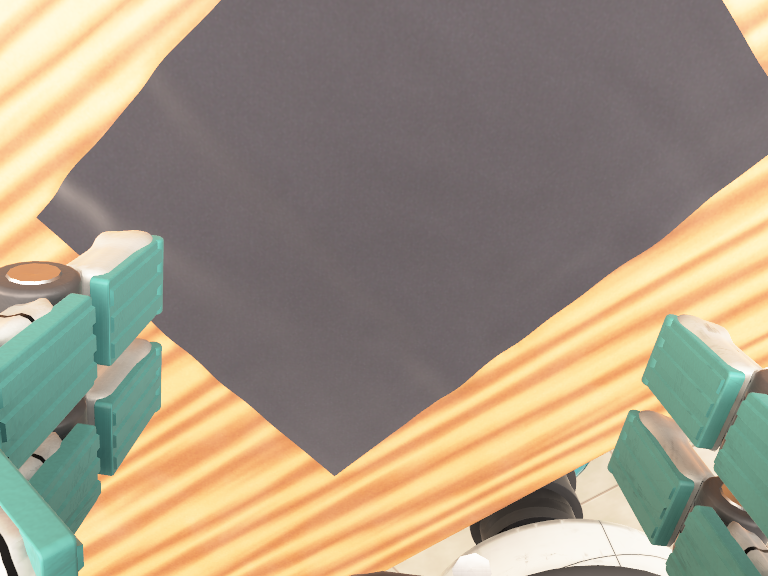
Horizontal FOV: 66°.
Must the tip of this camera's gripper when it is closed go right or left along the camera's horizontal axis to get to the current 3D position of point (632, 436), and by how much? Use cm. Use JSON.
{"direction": "right", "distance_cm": 5.8}

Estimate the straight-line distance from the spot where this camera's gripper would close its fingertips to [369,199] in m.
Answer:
0.206

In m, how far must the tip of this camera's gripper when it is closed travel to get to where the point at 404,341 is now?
0.229

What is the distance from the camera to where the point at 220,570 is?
45.6cm

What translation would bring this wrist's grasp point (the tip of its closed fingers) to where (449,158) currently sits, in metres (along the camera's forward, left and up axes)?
(0.184, -0.032, 0.091)

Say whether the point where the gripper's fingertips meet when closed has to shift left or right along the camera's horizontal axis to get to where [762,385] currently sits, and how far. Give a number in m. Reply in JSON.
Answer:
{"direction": "right", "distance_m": 0.068}

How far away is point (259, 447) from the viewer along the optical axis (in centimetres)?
41.1

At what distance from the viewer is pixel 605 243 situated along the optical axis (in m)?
0.352

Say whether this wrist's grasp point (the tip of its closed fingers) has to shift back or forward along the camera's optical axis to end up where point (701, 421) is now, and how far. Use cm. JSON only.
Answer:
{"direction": "back", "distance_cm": 2.4}

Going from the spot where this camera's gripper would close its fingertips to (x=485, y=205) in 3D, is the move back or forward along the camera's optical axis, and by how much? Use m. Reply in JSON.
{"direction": "forward", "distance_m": 0.195}

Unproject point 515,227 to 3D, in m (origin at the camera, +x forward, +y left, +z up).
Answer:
(0.349, -0.078, 0.036)

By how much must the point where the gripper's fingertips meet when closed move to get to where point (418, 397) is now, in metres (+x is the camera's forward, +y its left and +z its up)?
(0.245, -0.018, -0.055)

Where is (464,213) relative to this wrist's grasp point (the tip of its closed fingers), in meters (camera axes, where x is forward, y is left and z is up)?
(0.197, -0.042, 0.062)

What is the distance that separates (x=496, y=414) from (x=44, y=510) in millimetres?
364

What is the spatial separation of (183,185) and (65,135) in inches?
2.68

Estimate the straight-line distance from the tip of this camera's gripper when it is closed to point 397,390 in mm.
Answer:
248

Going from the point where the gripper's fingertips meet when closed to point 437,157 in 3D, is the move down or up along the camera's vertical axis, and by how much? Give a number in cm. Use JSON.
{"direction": "up", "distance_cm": 9.2}

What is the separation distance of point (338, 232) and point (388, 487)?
0.196 meters

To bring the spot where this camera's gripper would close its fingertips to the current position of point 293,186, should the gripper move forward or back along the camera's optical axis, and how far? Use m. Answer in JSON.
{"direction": "forward", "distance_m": 0.186}

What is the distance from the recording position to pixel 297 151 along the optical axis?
33.0cm
